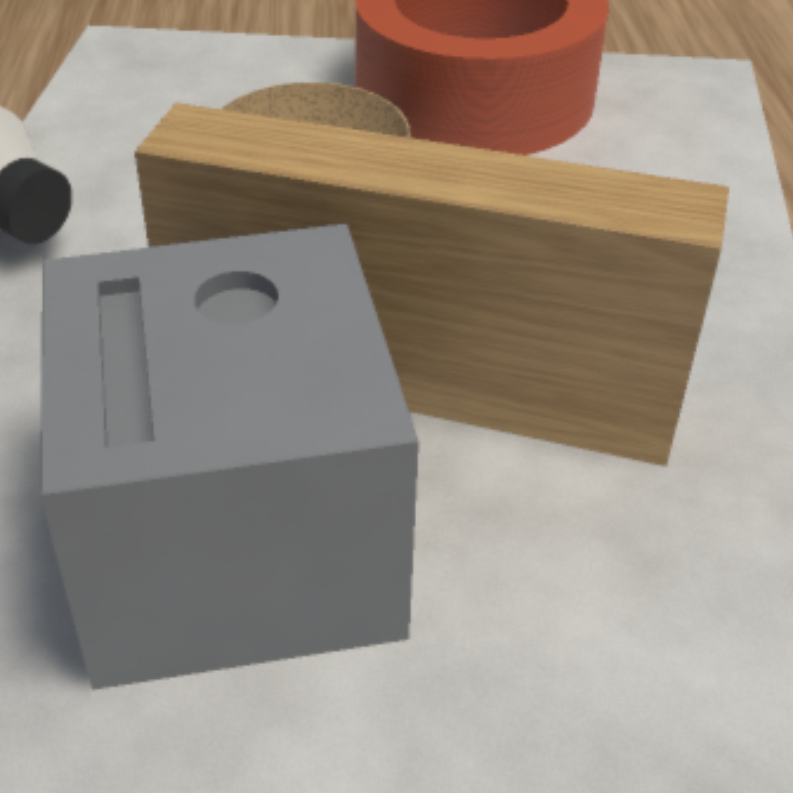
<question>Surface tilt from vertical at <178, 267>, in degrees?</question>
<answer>90</answer>
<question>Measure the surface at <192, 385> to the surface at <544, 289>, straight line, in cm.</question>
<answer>11</answer>
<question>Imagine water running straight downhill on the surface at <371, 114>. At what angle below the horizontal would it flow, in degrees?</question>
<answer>62</answer>
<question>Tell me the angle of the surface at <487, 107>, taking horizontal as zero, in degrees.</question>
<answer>90</answer>
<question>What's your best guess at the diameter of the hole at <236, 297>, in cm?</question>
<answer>2</answer>
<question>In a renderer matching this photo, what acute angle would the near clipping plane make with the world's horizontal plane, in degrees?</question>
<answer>46</answer>
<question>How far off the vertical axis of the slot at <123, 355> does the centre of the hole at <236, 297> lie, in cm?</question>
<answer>4</answer>
